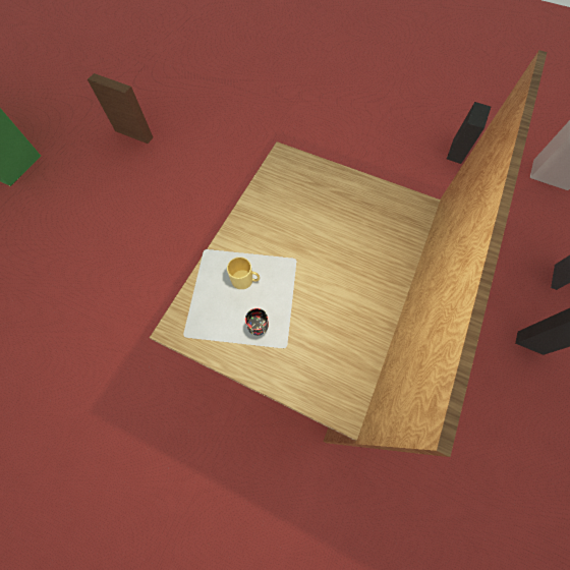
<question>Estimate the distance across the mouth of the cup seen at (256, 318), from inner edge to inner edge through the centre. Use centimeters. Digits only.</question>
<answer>7.1</answer>
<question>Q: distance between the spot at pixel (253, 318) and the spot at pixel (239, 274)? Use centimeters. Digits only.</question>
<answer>17.5</answer>
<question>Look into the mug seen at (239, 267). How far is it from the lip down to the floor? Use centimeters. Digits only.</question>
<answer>9.2</answer>
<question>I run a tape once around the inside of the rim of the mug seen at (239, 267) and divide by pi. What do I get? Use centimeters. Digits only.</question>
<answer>7.6</answer>
